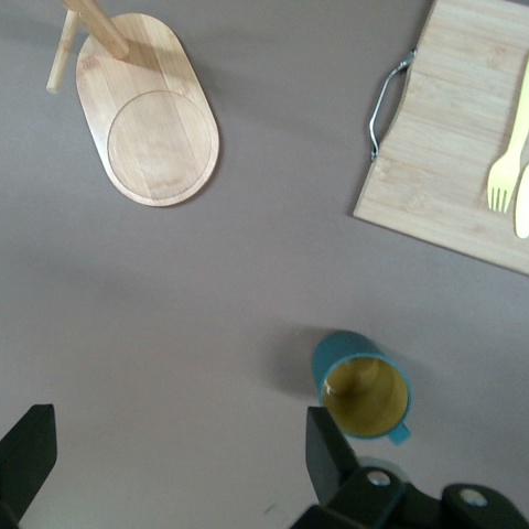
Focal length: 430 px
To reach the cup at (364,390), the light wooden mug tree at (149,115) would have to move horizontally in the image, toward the right.
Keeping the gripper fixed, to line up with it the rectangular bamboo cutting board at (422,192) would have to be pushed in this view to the left.
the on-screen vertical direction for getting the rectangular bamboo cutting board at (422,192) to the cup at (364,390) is down
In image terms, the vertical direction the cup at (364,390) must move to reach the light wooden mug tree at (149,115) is up.
